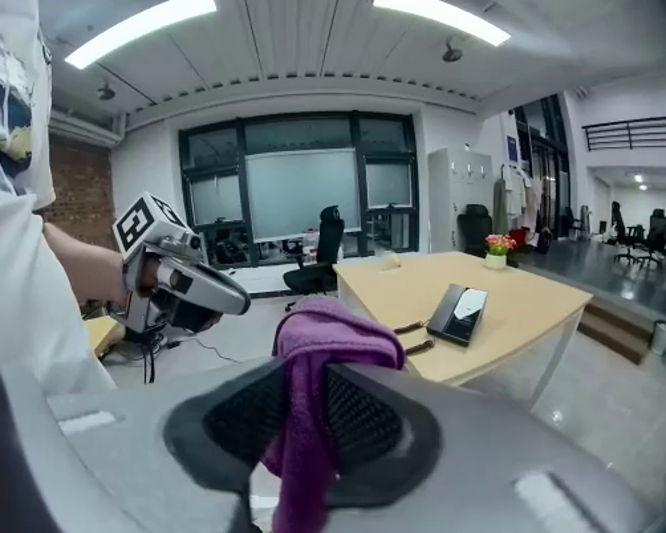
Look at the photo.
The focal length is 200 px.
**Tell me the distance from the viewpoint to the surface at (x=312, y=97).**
Around 2076 millimetres.

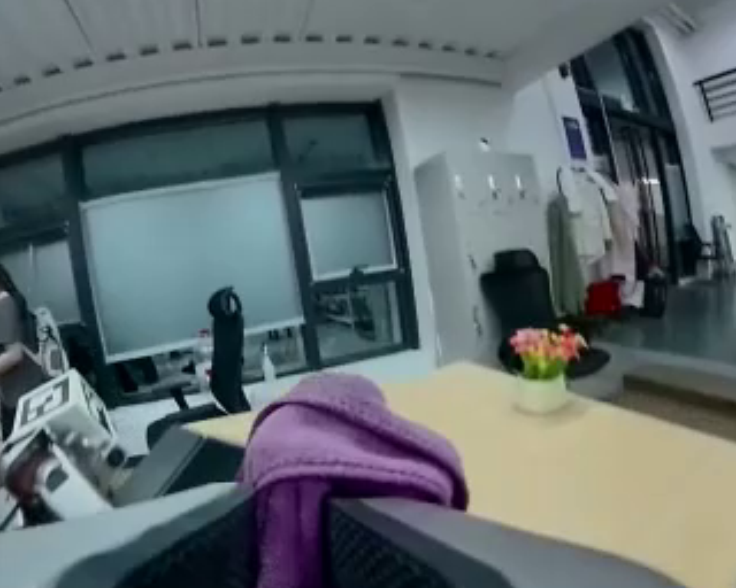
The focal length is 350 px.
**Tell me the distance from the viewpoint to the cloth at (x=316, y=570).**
Around 84 millimetres.

